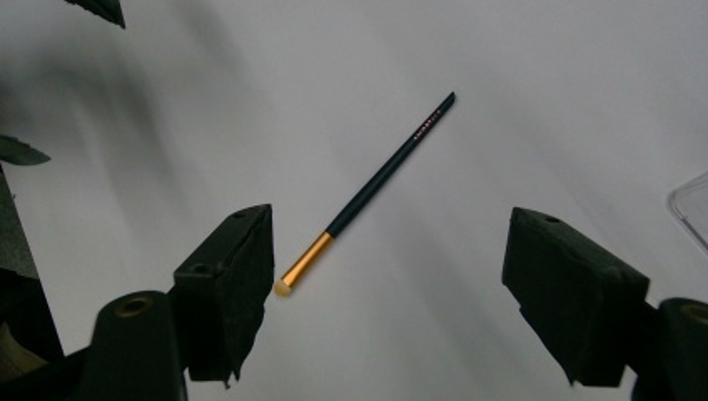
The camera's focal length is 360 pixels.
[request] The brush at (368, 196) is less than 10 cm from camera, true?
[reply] no
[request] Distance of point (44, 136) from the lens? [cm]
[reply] 25.3 cm
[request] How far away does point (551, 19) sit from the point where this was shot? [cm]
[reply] 22.1 cm
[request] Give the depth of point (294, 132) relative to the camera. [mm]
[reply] 228 mm
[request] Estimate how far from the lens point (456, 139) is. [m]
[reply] 0.211 m
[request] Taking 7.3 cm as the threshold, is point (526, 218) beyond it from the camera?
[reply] yes
